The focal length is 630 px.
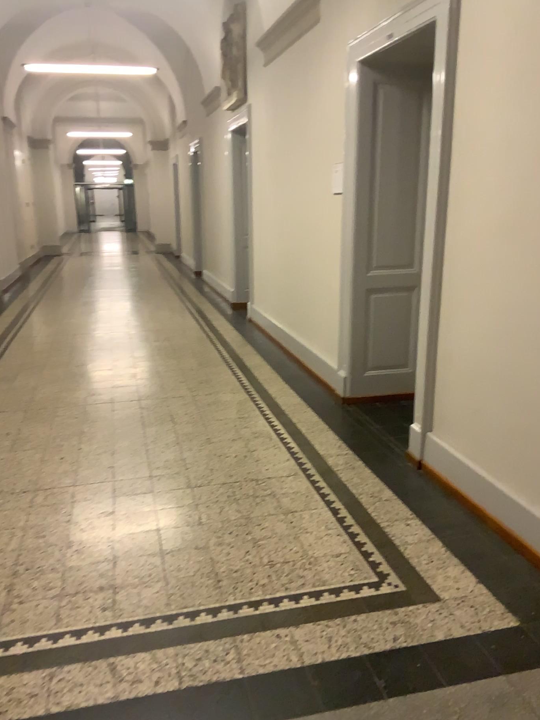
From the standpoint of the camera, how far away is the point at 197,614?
7.58ft

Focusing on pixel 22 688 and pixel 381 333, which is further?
pixel 381 333

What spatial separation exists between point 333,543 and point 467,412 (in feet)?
3.25

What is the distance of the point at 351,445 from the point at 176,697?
2153 millimetres

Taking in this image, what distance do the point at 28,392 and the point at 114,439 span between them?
4.29 ft

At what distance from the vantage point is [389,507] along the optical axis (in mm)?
3079

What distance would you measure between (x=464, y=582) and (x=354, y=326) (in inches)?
91.4

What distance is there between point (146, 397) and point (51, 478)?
1.34m

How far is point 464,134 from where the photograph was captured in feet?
9.89

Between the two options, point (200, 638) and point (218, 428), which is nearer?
point (200, 638)

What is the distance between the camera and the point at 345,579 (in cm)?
251

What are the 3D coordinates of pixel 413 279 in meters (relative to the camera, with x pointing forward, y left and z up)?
(4.64, -1.06, 0.59)

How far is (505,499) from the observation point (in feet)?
9.22

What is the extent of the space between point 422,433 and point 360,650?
1.64m

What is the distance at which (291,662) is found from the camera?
207 centimetres

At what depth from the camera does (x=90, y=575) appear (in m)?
2.55

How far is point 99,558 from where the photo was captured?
267 centimetres

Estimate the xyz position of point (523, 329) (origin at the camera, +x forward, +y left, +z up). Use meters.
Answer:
(2.68, -1.08, 0.13)

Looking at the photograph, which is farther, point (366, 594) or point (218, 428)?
point (218, 428)

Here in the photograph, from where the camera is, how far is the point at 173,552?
271 cm

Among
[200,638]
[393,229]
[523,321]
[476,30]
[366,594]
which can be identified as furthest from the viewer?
[393,229]

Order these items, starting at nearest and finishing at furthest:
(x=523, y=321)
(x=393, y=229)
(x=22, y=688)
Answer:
(x=22, y=688)
(x=523, y=321)
(x=393, y=229)

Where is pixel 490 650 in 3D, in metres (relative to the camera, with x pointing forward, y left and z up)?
(2.11, -0.74, -0.97)
